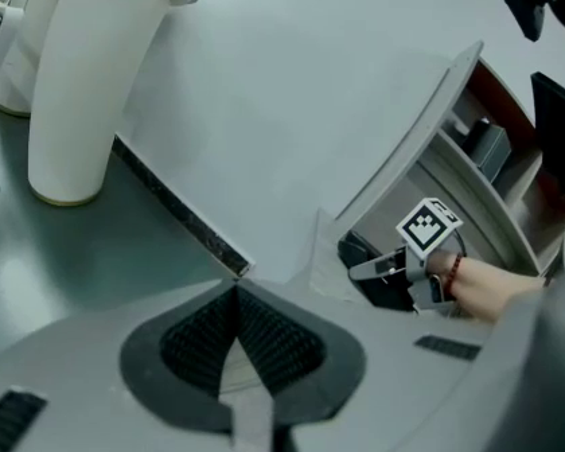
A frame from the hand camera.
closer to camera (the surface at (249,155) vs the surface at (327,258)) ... the surface at (327,258)
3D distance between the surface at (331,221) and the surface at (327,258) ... 9 in
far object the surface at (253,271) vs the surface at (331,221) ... the surface at (253,271)
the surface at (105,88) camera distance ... 12 in
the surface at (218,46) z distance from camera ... 19 in
